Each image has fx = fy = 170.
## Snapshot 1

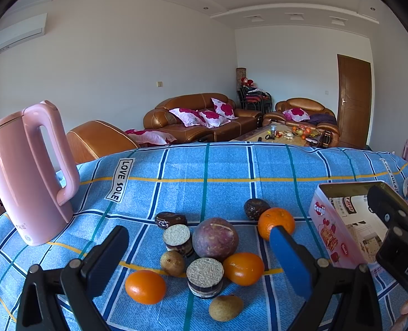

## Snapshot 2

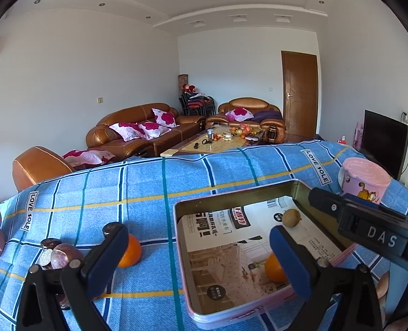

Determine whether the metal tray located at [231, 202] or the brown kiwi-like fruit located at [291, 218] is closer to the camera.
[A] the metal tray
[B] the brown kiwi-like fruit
B
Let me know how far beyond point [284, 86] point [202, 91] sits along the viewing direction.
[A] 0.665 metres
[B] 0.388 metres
A
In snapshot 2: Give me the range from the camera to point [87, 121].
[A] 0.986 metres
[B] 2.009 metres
B
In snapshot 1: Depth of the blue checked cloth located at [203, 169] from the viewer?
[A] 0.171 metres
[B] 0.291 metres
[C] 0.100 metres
B
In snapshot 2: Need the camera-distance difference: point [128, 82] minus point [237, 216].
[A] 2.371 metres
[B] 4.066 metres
A
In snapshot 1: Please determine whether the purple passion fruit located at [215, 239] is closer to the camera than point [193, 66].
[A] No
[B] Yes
B
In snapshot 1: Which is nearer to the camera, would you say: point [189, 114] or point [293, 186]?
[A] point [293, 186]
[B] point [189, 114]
A
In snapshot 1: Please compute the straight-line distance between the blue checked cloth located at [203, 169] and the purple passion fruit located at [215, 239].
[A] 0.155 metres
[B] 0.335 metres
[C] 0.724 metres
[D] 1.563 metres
A
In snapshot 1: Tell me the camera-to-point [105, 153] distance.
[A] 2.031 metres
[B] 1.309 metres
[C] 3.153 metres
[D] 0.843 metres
D
